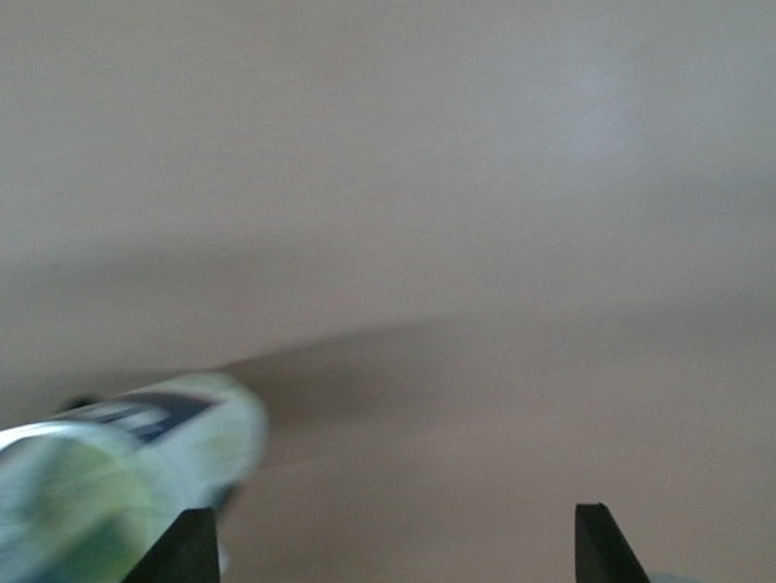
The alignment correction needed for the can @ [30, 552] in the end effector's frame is 0.14 meters to the left and 0.04 meters down.
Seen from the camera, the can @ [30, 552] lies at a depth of 0.22 meters.
